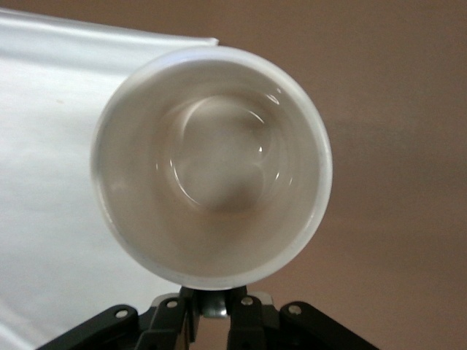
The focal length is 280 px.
Operator: Does the white mug stretch wider than 6.1 cm? Reply YES or NO.
Robot: YES
Operator: the depth at the white mug?
Robot: Roughly 19.3 cm
